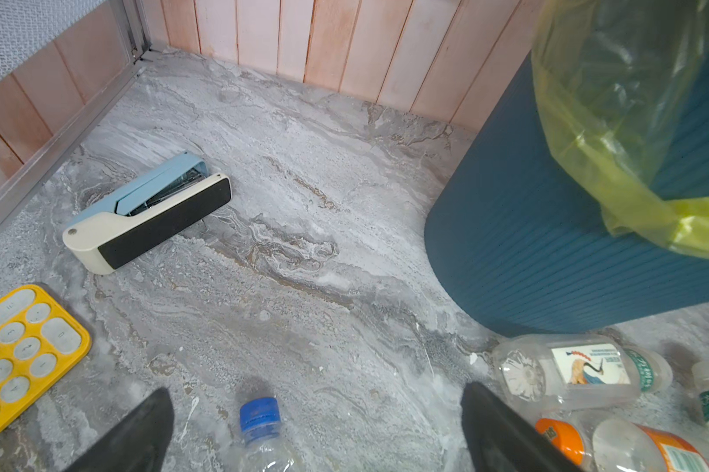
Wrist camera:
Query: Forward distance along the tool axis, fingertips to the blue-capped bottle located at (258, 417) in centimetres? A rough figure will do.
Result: 8 cm
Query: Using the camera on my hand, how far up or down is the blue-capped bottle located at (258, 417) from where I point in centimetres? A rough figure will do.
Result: Down 12 cm
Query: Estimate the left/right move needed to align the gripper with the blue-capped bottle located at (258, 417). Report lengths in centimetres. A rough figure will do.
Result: Left 4 cm
